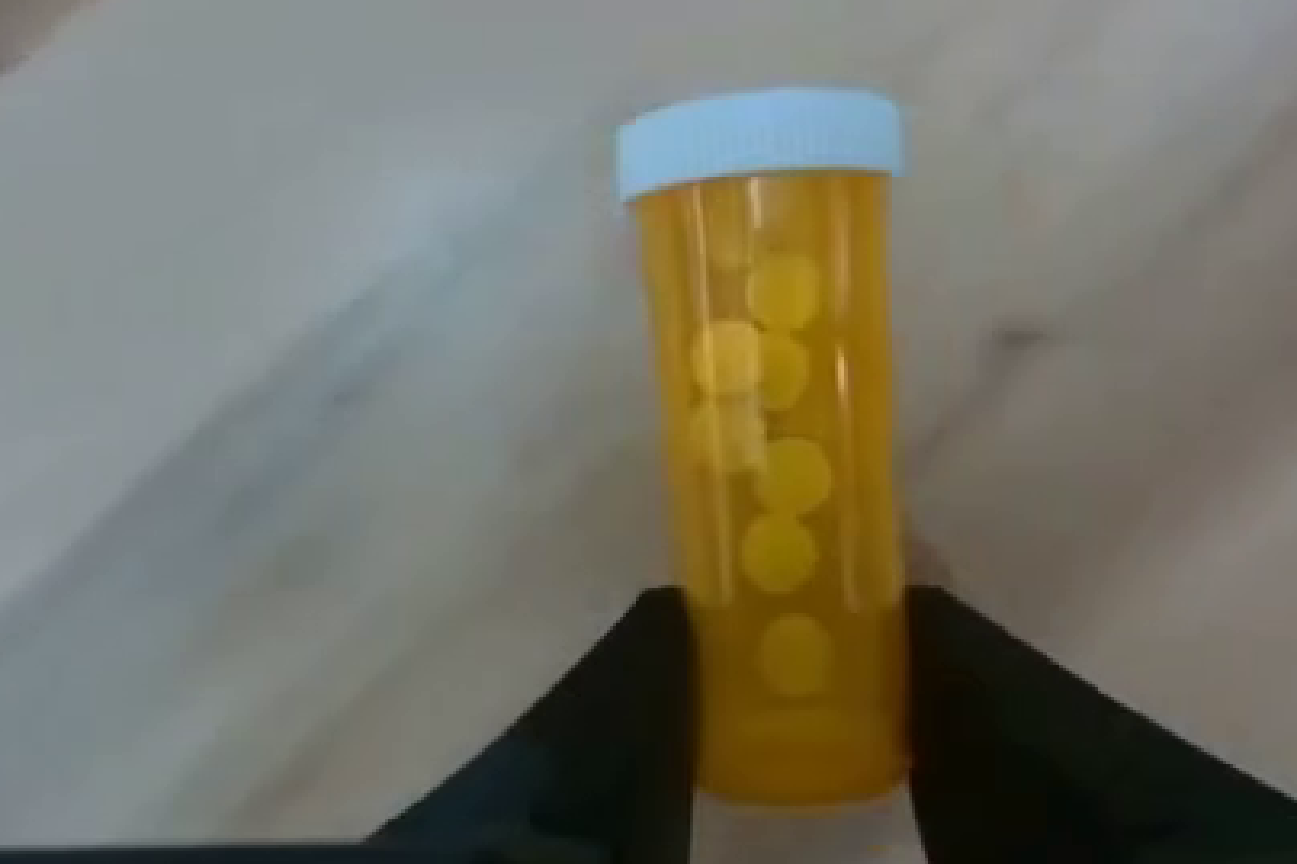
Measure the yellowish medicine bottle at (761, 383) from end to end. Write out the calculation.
Real size ≈ 6.6 cm
Opposite edges: (758, 91), (767, 801)
Apparent size = √((767 − 758)² + (801 − 91)²) = 710 px
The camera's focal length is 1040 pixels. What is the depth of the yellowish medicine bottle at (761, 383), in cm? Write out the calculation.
Distance from the camera = focal length × real size / apparent size = 1040 × 6.6 / 710 = 9.7 cm
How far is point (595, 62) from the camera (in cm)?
11.5
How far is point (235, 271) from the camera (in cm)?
11.3
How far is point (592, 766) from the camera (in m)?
0.068
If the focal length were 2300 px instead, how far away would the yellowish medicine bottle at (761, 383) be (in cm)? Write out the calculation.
Distance from the camera = focal length × real size / apparent size = 2300 × 6.6 / 710 = 21.4 cm
